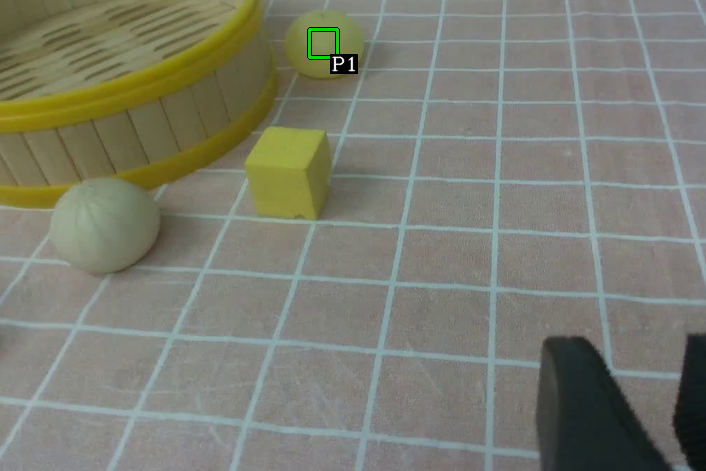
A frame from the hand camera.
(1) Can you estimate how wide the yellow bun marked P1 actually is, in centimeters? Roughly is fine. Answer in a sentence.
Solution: For the yellow bun marked P1, the width is 6 cm.
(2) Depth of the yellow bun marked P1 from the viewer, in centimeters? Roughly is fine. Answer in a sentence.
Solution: The distance from the camera to the yellow bun marked P1 is 43 cm.
